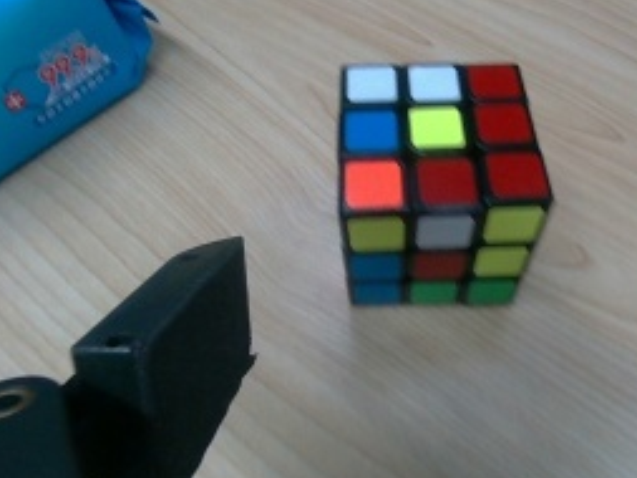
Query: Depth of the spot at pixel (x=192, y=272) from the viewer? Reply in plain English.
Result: 9.0 cm, roughly.
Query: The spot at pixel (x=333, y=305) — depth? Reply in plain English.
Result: Looks like 18.5 cm.
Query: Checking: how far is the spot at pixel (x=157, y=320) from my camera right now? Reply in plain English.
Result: I'd estimate 7.6 cm.
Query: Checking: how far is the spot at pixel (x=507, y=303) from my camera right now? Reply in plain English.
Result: Around 17.8 cm.
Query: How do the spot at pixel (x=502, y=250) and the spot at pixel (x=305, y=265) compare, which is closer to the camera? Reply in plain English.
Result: The nearer one is the spot at pixel (x=502, y=250).
